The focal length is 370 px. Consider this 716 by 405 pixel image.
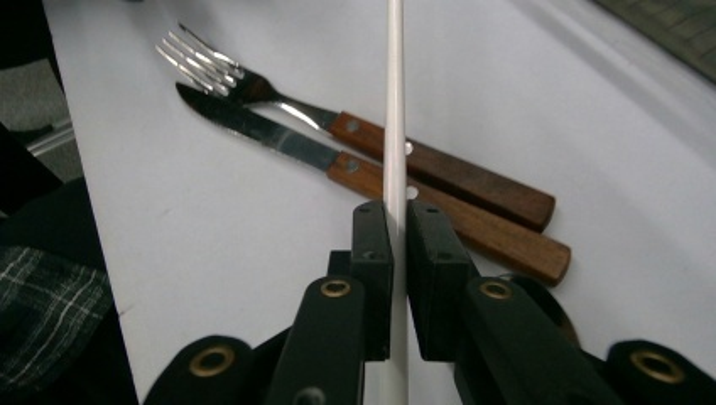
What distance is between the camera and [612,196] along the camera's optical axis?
0.142m

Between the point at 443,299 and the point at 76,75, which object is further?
the point at 76,75

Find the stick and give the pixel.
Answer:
[394,118]

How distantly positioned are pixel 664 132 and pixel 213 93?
0.676 ft

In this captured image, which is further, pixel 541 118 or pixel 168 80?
pixel 168 80

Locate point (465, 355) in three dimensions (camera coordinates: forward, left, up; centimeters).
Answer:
(6.6, -1.9, -2.7)

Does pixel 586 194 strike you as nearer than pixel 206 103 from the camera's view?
Yes

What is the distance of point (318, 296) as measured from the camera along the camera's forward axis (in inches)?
2.49

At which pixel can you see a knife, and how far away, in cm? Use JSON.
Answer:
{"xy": [260, 134], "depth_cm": 17.1}

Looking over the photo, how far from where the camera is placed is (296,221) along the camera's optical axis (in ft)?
0.509

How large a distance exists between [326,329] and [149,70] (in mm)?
214

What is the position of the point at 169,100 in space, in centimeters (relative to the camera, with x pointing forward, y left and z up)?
(19.6, 10.1, 5.5)

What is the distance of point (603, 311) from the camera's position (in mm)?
125

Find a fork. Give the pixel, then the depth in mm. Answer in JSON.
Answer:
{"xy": [245, 80], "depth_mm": 189}

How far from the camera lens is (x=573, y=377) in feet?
0.147

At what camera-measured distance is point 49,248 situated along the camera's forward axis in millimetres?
231

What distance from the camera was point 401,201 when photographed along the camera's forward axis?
0.292 feet

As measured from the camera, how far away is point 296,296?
0.142 metres

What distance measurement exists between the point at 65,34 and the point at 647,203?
0.331 metres

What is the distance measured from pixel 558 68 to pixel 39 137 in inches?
45.87
